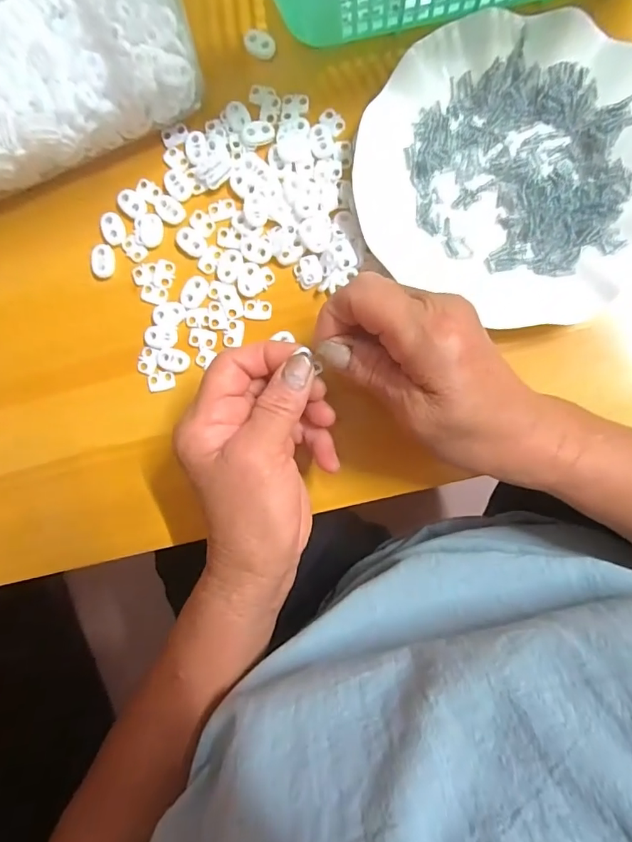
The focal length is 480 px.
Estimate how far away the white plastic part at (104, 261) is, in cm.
32.9
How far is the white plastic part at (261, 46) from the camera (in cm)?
32.3
